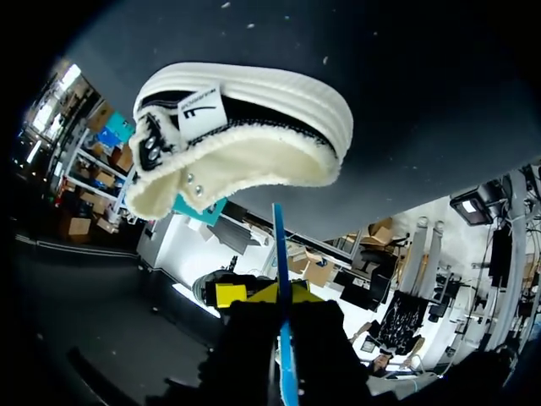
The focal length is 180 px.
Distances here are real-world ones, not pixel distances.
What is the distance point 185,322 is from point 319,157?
13.143 ft

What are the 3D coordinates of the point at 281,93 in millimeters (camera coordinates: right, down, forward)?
(-1, -73, 87)

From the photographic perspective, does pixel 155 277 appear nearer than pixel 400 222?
No

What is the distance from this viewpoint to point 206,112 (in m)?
0.091

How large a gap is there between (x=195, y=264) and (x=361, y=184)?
3766mm

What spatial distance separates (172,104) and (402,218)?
78.07 inches

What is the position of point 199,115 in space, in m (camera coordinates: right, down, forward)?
(-0.052, -0.064, 0.091)

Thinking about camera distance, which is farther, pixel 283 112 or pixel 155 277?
pixel 155 277

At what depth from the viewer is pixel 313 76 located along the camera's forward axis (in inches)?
3.38

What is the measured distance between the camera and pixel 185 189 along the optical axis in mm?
163

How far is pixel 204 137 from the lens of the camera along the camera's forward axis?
0.298 ft

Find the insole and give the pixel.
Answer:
[282, 254]

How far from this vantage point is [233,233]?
314.5cm

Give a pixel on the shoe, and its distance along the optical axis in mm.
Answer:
(254, 93), 89 mm

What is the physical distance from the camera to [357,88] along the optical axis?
8.0cm

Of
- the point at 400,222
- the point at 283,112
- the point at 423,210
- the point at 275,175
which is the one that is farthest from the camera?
the point at 400,222

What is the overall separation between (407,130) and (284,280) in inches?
4.94

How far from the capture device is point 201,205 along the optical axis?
16.3 centimetres

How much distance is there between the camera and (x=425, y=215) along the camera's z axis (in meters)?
1.283
